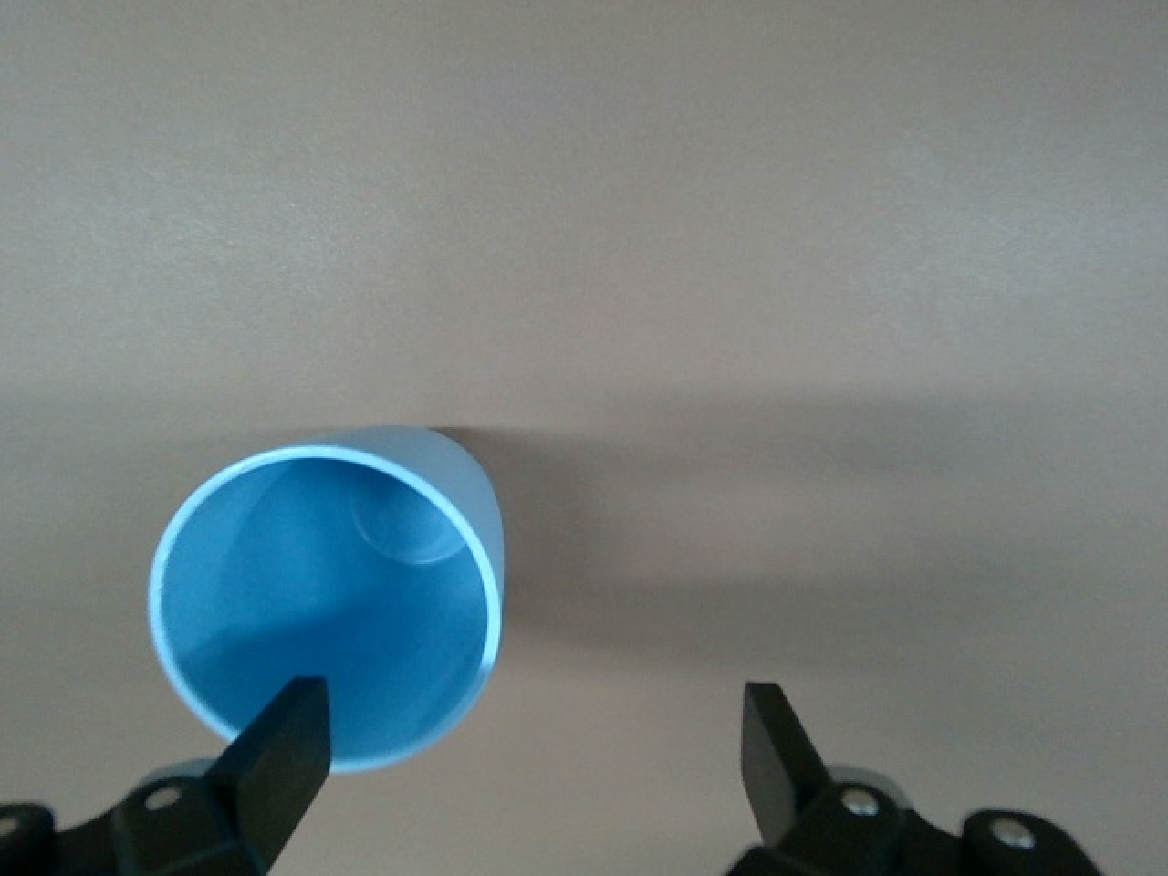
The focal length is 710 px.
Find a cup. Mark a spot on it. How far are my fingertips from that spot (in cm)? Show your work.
Where the fingertips would meet: pixel (542, 698), depth ≈ 16.4 cm
Cup: pixel (338, 557), depth ≈ 24.6 cm
Ahead = object depth − fingertip depth = 24.6 − 16.4 = 8.2 cm
Right of the fingertips ≈ -7.6 cm
Down from the fingertips ≈ -1.9 cm
Distance = √(ahead² + right² + down²) = √(8.2² + (-7.6)² + (-1.9)²) = 11.3 cm
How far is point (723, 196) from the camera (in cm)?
24.4
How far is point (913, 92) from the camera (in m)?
0.24
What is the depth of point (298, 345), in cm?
24.9
